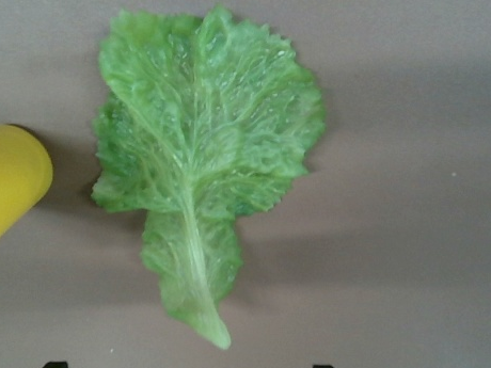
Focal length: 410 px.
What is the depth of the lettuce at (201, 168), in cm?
22.5
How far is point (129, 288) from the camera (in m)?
0.268
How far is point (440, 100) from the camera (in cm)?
20.9
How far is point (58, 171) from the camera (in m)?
0.236
